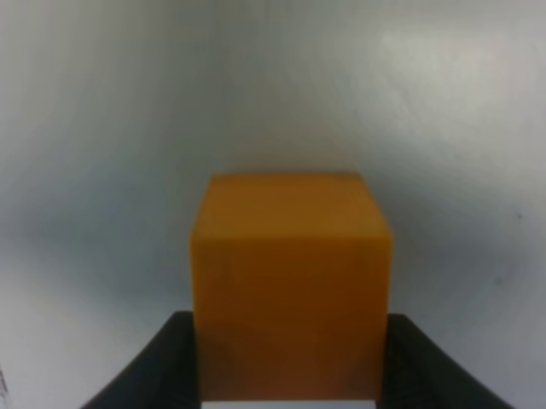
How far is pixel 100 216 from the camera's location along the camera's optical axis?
0.151 metres

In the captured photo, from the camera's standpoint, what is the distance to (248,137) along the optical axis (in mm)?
137

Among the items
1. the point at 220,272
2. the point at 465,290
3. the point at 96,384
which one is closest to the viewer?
the point at 220,272

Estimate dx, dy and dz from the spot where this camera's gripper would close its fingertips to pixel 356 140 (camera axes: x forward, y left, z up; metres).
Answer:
(0.011, -0.017, 0.048)

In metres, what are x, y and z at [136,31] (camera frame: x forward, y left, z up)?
(0.130, 0.035, 0.044)

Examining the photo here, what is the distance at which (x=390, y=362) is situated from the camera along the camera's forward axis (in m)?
0.110

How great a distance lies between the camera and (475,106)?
12.9 cm

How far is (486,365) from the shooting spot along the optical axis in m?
0.157

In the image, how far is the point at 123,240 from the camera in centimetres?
15.3

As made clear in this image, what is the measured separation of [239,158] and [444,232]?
2.34 inches

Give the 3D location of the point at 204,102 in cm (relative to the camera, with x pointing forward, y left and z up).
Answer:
(13.5, 1.9, 2.7)

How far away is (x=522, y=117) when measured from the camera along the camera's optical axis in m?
0.129

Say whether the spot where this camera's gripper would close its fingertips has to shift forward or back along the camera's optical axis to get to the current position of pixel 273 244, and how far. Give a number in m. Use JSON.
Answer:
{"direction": "back", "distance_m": 0.020}

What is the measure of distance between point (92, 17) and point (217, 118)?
0.127 ft

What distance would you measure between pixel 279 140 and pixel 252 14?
0.104ft

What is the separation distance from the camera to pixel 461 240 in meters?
0.143

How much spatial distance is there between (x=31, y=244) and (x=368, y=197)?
10.2cm

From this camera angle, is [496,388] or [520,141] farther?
[496,388]

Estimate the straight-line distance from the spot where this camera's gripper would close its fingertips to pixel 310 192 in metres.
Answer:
0.035

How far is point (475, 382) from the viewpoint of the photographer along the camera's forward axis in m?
0.091

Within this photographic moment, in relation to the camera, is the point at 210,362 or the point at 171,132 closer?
the point at 210,362

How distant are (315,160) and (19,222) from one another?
3.52 inches

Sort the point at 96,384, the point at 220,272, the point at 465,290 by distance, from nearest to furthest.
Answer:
1. the point at 220,272
2. the point at 465,290
3. the point at 96,384

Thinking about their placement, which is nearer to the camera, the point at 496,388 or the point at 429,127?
the point at 429,127

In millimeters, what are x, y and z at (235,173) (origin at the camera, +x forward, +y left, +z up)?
(142, 11, 9)

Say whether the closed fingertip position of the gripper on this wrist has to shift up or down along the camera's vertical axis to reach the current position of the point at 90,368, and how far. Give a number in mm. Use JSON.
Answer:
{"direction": "down", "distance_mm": 23}

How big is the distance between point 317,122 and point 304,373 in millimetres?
62
